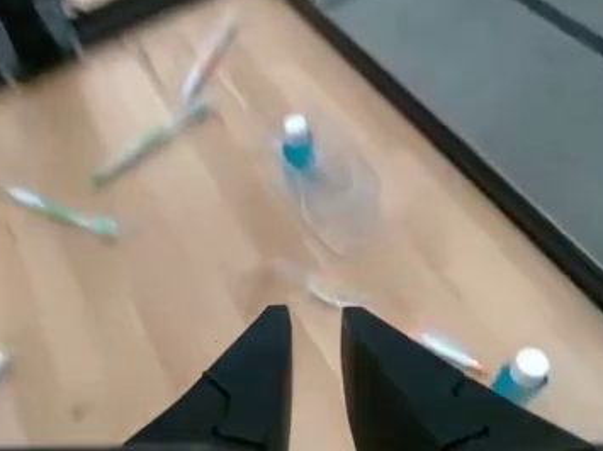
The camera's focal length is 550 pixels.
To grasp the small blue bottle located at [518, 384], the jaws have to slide right.
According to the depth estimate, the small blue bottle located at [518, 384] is 411 mm from the camera.
